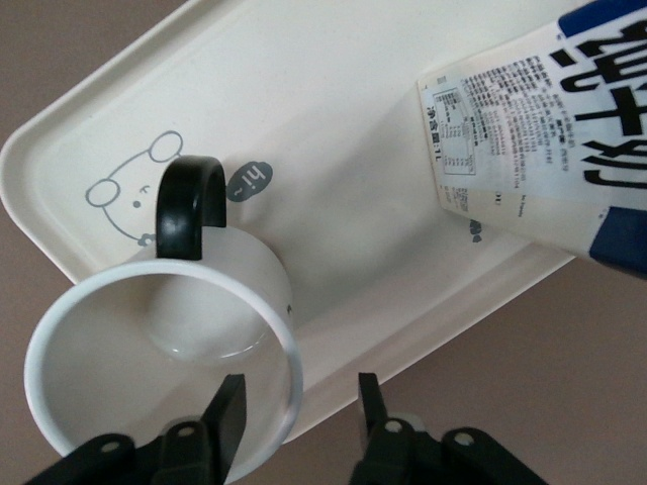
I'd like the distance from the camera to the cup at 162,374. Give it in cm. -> 19 centimetres.
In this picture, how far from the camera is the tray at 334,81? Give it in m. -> 0.20 metres.
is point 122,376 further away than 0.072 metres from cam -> Yes.
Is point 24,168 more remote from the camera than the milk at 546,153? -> Yes.
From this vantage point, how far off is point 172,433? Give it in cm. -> 11 centimetres.
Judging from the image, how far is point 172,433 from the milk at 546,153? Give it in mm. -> 147 millimetres.
